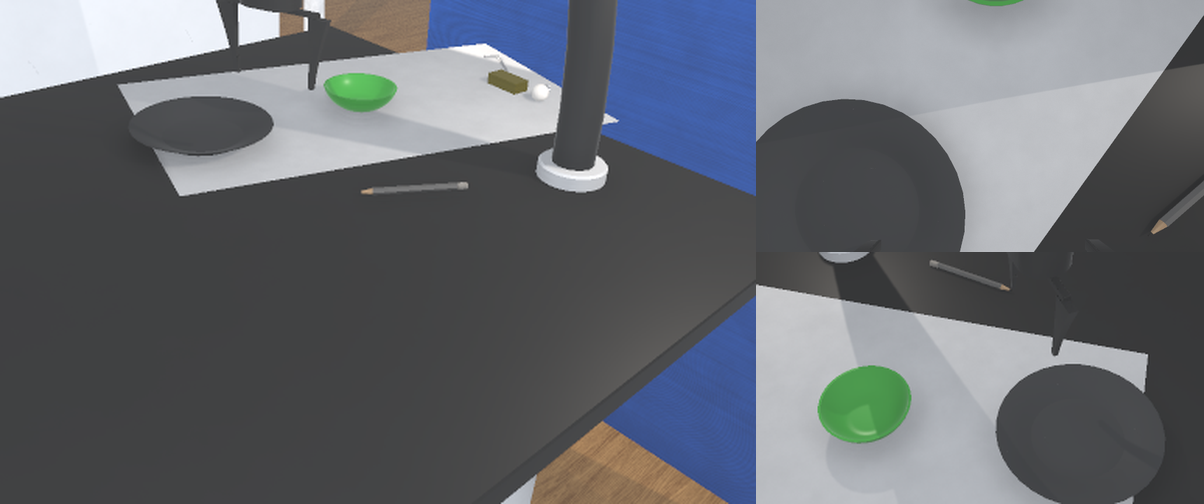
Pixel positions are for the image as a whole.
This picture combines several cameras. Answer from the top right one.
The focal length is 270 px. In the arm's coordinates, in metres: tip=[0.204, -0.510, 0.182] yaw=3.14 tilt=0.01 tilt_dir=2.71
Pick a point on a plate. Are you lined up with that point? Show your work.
Plate: pixel (855, 183)
Going straight down, the gripper lands at: (980, 192)
Offset right in the picture: about -0.109 m
Offset up in the picture: about 0.011 m
Picture right, in the arm's axes = (cos(yaw), sin(yaw)) = (cos(3.14), sin(3.14)) = (-1.000, 0.002)
Picture up, in the arm's axes = (-sin(yaw), cos(yaw)) = (-0.002, -1.000)
Move = offset right * picture right + offset up * picture up = -0.109 * (-1.000, 0.002) + 0.011 * (-0.002, -1.000) = (0.109, -0.011) m
New position = tip + move = (0.204, -0.510) + (0.109, -0.011) = (0.313, -0.521) m
Distance to move = sqrt(0.109^2 + (-0.011)^2) = 0.110 m
Lined up (within 0.02 m)? 0.110 >= 0.02, so no
